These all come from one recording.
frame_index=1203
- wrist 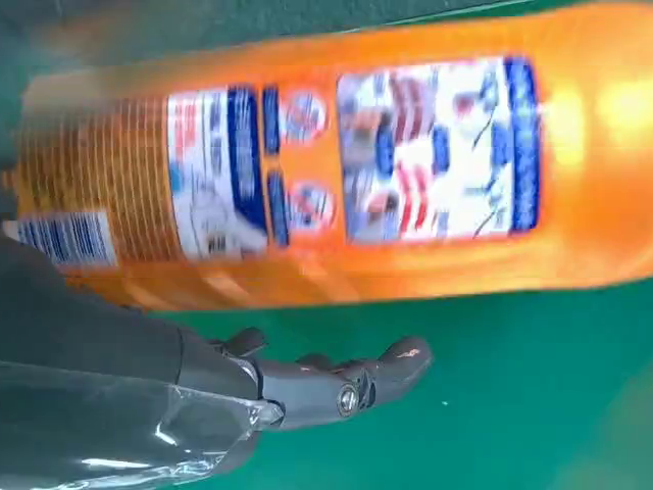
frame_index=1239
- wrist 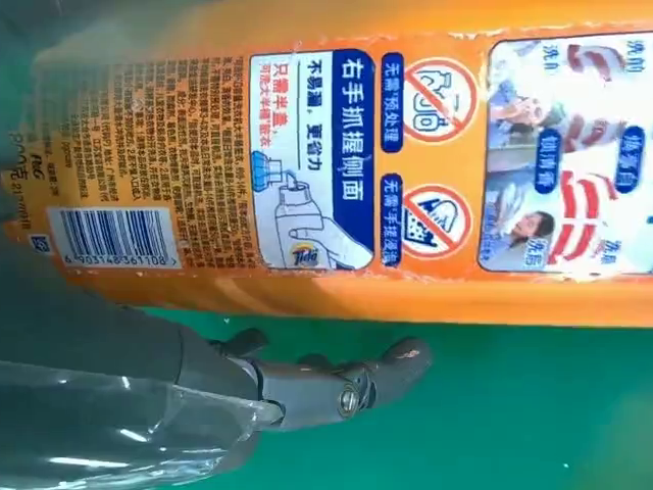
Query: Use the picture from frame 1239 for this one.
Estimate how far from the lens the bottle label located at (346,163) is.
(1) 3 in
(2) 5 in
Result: 1
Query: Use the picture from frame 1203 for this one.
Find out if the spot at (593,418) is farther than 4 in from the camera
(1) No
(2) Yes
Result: 2
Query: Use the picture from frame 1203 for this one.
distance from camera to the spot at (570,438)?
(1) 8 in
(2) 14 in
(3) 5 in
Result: 1
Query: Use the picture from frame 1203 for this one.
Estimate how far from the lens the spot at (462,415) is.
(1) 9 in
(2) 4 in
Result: 1
